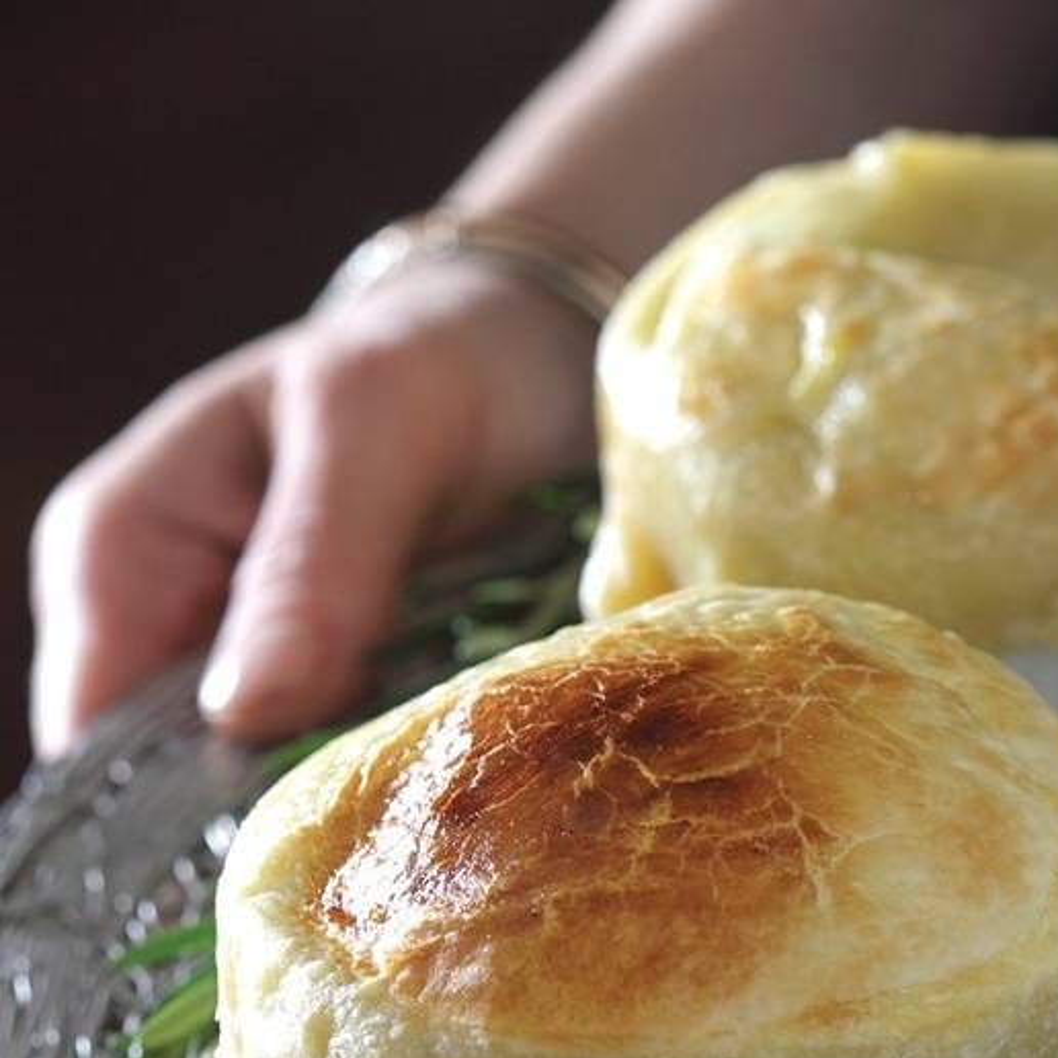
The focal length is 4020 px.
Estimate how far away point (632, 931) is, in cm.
48.6
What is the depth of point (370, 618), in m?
0.661
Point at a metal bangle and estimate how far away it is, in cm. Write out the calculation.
Position in the image: (486, 247)
Endpoints: (355, 251), (622, 275)
Apparent size = sqrt((622 - 355)^2 + (275 - 251)^2) = 268 px
Actual size ≈ 5.0 cm
Distance from the camera = focal length * actual size / apparent size = 4020 * 5.0 / 268 = 75.0 cm
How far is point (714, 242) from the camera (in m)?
0.633
